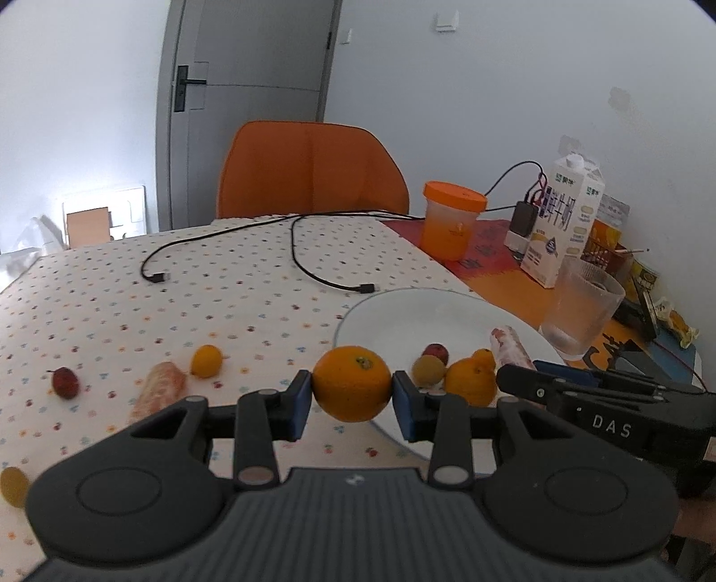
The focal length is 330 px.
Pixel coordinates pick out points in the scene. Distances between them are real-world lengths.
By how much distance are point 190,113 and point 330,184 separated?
1049mm

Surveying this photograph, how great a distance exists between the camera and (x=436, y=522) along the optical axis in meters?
0.046

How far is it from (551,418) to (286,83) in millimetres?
1808

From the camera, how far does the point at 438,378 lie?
9.74 inches

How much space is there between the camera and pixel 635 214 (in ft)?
1.790

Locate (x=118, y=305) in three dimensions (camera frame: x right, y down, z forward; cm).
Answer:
(-24.8, 0.8, 28.6)

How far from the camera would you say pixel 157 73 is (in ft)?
3.504

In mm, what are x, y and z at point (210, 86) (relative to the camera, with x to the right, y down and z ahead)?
(-685, -1007, 1237)

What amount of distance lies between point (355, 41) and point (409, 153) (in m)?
0.732

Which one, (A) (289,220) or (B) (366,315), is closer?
(B) (366,315)

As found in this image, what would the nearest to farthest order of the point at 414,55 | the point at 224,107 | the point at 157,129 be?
the point at 414,55 < the point at 157,129 < the point at 224,107

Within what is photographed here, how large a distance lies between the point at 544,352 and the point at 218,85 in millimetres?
1673

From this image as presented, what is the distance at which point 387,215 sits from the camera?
0.667 metres

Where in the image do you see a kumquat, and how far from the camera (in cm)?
(206,360), 23.2 cm

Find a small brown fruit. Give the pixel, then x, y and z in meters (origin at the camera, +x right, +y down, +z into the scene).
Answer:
(428, 369), at (0.056, 0.054, 0.248)

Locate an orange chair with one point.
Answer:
(309, 170)

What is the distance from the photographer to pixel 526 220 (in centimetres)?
58.4

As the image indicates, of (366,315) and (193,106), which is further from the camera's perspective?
(193,106)

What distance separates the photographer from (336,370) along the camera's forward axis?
135 millimetres

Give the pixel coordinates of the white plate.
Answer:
[402, 308]

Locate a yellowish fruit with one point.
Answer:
(14, 485)

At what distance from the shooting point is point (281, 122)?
706 millimetres

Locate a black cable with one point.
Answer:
(366, 288)
